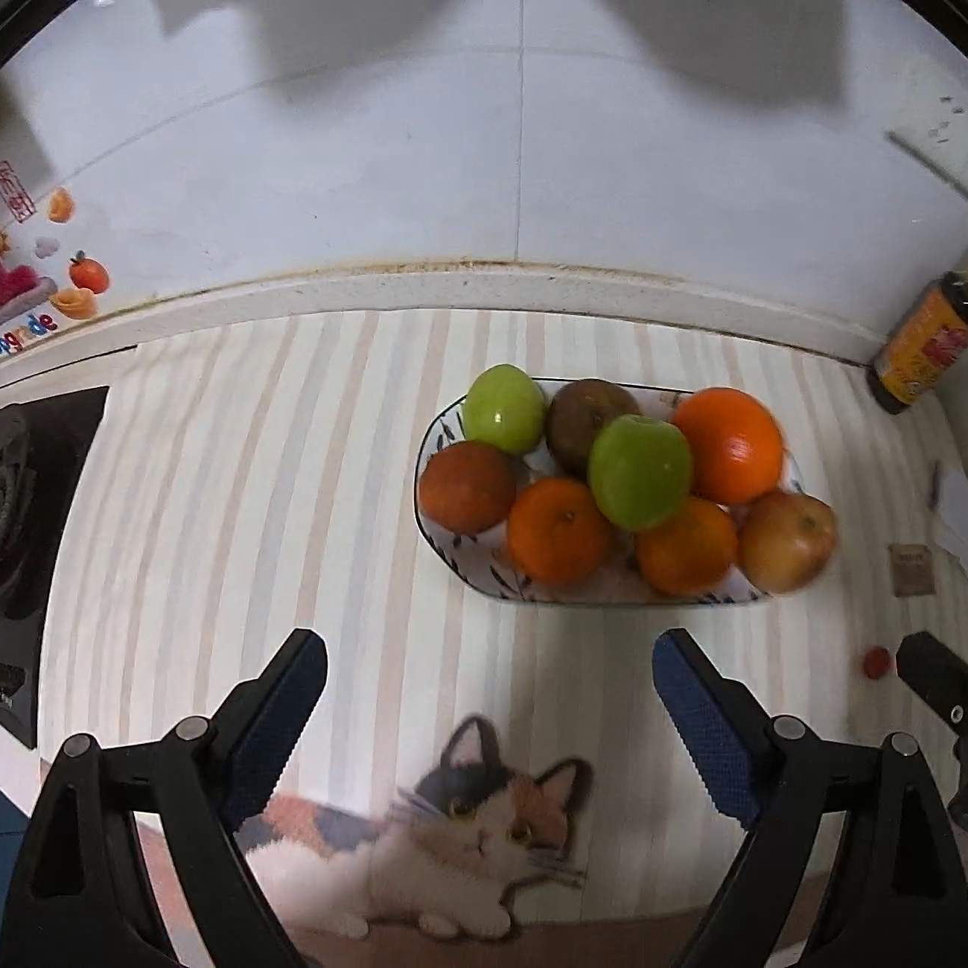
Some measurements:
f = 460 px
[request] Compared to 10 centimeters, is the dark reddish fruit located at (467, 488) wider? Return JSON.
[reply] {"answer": false}
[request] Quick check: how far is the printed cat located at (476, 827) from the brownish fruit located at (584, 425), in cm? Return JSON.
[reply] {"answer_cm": 25}
